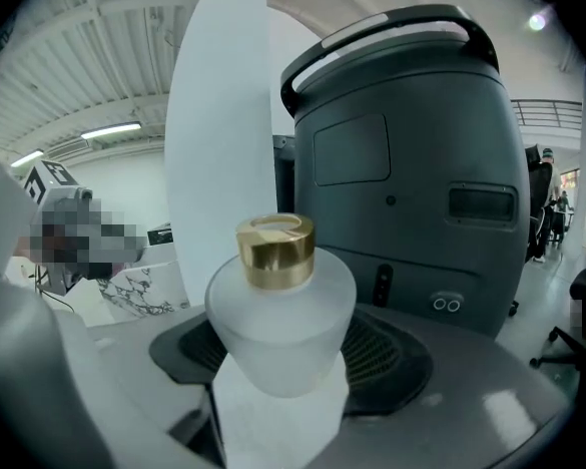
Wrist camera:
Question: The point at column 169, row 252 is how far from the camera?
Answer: Somewhere near 24.3 in.

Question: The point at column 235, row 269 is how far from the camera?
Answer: Somewhere near 2.8 in.

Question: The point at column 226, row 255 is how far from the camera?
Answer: Somewhere near 12.0 in.

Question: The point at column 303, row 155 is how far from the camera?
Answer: Somewhere near 11.5 in.

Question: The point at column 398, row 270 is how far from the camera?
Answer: Somewhere near 8.4 in.

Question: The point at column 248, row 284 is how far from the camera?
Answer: Somewhere near 2.4 in.

